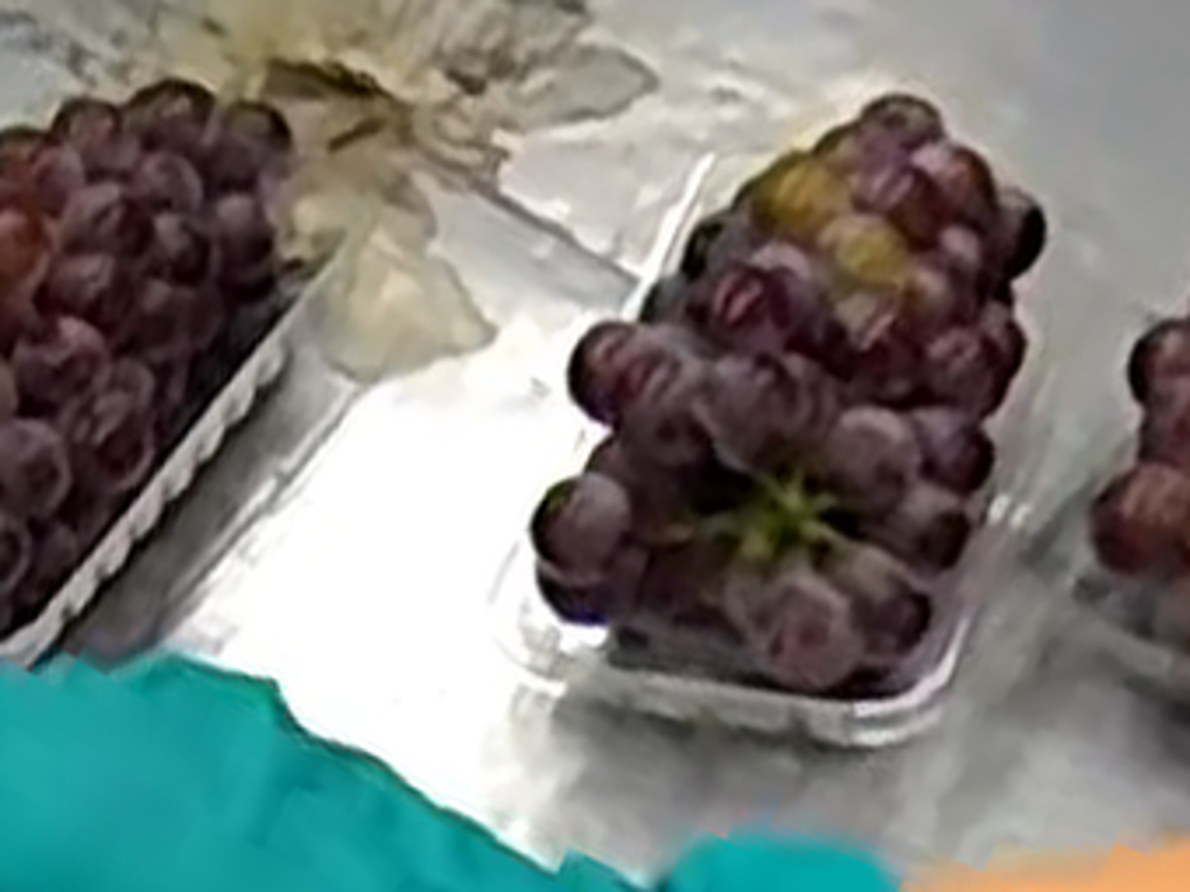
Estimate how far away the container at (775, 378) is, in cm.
67.6
